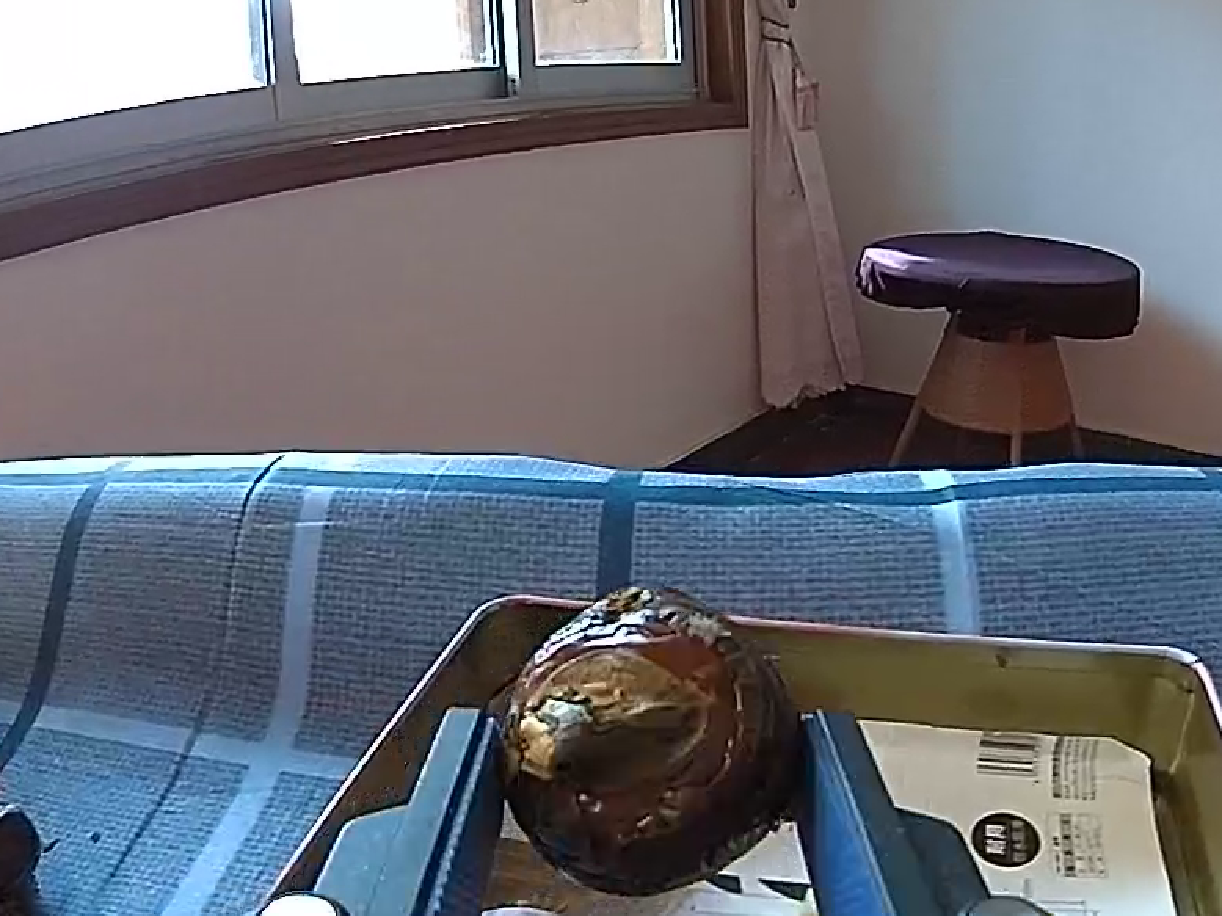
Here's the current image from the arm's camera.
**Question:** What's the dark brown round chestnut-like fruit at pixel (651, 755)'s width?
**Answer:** 1.4 in

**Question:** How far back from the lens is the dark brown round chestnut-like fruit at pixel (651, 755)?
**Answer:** 4.1 in

